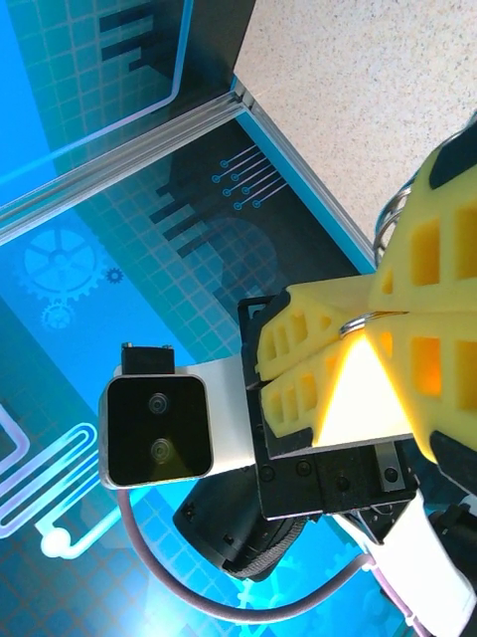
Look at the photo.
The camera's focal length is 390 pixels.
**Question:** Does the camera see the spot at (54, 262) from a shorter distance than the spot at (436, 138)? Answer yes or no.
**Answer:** No

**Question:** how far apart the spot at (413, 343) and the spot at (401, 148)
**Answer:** 63.8 centimeters

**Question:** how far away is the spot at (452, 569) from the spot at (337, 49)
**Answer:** 68.3 centimeters

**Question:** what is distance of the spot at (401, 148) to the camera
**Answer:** 60.5 centimeters

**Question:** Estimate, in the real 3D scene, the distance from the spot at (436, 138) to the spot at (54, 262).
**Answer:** 64.9 centimeters

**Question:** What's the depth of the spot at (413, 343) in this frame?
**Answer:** 7.0 centimeters

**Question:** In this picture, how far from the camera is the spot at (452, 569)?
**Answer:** 35.9 centimeters

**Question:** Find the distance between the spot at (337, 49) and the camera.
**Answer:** 58.6 centimeters

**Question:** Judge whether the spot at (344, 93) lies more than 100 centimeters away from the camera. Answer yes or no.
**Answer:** No

